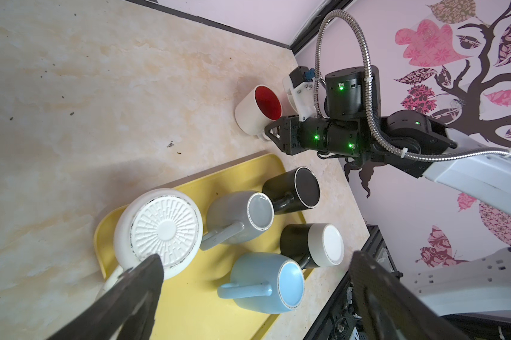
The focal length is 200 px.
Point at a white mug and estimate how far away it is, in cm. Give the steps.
Position in the image: (258, 110)
Edge pixels: (248, 134), (268, 88)
Size in the image = √((268 - 248)² + (134 - 88)²) = 50 px
Actual size ≈ 11.1 cm
Distance from the camera = focal length × actual size / size in the image = 200 × 11.1 / 50 = 44.4 cm
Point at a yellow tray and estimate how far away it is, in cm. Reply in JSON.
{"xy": [192, 314], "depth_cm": 28.8}
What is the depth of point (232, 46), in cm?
55.7
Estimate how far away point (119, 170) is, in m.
0.29
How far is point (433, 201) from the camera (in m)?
0.62
